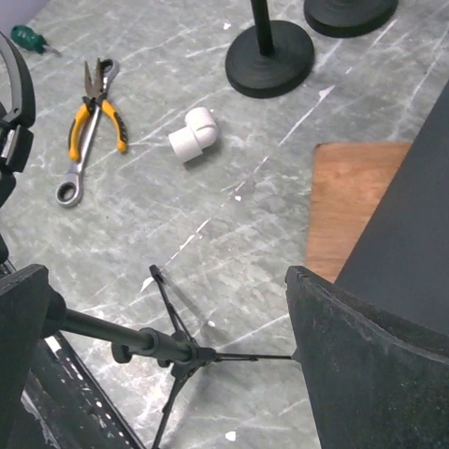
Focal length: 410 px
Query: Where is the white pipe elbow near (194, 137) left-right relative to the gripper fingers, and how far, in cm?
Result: 2.0 right
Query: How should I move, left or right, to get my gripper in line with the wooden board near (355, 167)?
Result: right
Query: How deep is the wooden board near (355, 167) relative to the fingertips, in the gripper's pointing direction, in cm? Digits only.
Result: 23.3
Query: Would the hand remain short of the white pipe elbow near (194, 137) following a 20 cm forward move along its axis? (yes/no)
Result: Yes.
